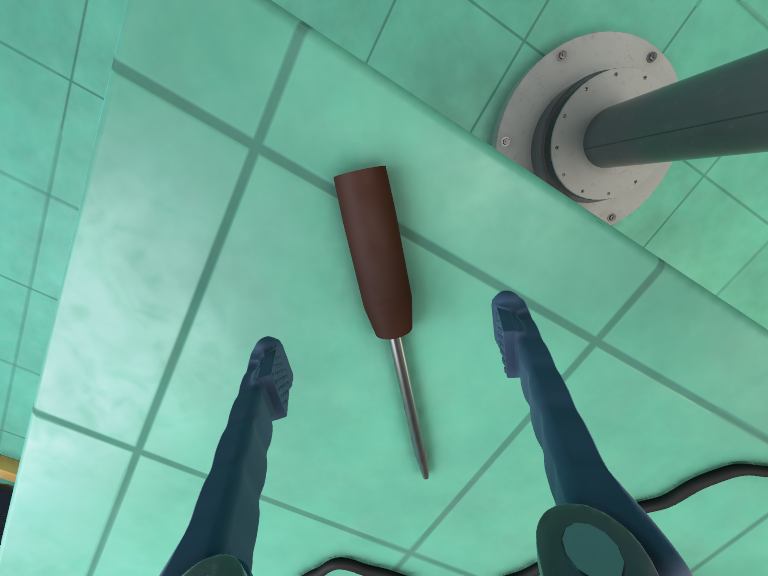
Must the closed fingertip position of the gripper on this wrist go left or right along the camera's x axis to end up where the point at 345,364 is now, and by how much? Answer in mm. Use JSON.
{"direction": "left", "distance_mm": 35}

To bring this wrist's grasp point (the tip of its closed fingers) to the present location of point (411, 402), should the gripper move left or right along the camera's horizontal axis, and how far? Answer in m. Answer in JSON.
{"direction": "right", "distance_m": 0.021}

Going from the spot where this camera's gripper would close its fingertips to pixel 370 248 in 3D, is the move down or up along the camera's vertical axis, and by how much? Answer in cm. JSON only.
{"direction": "up", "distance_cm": 5.6}

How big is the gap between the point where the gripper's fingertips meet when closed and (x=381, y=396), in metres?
0.109

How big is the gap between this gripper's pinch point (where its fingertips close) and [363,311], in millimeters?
64

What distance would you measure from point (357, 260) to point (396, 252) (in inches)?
1.08

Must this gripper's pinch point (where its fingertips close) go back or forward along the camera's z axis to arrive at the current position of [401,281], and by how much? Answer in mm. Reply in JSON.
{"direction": "forward", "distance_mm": 34}

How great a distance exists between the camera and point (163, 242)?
217 mm

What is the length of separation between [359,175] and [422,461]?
9.89 inches

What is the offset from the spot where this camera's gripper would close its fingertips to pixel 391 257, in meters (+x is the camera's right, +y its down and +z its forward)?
(0.003, -0.050, 0.026)

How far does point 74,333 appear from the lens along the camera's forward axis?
0.239 metres

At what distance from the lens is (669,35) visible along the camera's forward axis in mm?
822

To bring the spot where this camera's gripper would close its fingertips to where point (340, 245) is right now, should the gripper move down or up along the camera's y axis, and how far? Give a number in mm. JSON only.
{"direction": "up", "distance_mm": 61}

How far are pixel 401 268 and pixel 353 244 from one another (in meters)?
0.037

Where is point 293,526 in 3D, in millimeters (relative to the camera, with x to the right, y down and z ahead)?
(-96, 252, 311)

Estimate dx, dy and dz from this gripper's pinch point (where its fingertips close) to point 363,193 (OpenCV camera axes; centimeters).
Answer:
(-1.5, -8.9, 1.0)

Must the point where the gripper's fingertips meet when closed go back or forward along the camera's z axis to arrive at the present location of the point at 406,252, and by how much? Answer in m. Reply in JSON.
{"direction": "forward", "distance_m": 0.046}

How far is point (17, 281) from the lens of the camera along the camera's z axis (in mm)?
1035

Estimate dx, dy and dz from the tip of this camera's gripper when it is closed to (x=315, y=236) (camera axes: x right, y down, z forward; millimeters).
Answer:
(-53, -67, 41)

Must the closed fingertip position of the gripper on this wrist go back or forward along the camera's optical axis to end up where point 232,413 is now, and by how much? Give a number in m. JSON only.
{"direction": "back", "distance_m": 0.056}
